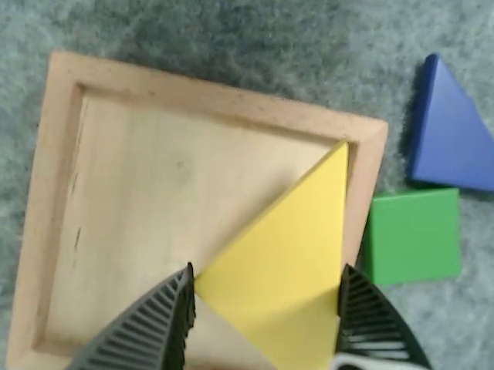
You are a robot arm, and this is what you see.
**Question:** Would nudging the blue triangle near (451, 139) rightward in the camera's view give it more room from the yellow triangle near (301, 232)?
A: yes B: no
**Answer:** A: yes

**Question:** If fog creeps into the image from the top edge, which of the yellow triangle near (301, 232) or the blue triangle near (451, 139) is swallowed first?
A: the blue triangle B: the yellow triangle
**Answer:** A: the blue triangle

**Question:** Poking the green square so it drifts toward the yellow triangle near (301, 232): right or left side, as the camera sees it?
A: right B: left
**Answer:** A: right

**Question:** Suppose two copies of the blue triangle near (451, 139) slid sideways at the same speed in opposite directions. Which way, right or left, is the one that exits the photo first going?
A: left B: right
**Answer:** B: right

